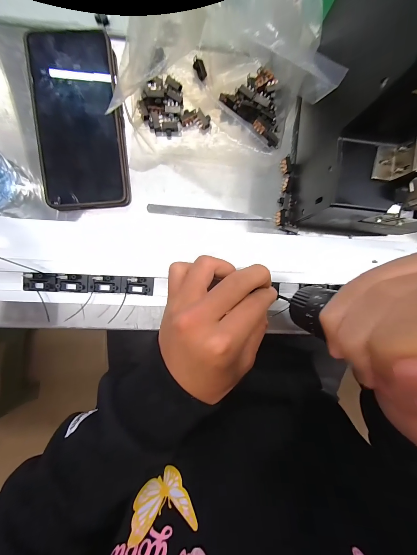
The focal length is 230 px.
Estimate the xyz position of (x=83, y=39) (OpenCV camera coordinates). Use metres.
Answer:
(-0.121, -0.231, 0.227)

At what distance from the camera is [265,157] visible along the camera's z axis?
25.1cm

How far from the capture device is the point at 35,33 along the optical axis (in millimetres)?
221

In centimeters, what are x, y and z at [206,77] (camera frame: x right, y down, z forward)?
(-0.2, -20.8, 24.4)

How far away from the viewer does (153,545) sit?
0.150m

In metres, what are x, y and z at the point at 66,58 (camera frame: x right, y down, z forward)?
(-0.137, -0.211, 0.226)

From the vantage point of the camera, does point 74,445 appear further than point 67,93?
No

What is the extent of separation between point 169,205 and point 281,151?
0.132 meters

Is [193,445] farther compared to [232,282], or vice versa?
[193,445]

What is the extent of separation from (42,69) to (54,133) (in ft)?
0.194

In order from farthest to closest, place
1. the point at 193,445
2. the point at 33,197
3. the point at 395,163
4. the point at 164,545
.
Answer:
1. the point at 33,197
2. the point at 193,445
3. the point at 395,163
4. the point at 164,545

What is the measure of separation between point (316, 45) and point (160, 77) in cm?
15.2

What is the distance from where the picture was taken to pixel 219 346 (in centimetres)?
15.1

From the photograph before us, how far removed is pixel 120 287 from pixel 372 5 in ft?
1.097

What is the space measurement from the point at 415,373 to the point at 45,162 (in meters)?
0.307

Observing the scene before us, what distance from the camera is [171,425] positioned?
0.582 ft

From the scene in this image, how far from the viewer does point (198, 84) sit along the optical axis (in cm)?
24.4

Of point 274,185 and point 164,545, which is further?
point 274,185

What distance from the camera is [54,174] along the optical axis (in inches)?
8.93

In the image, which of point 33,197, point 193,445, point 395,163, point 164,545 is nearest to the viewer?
point 164,545

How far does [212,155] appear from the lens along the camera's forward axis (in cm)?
25.0

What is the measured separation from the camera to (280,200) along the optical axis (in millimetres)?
255

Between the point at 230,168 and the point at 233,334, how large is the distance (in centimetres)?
18.1
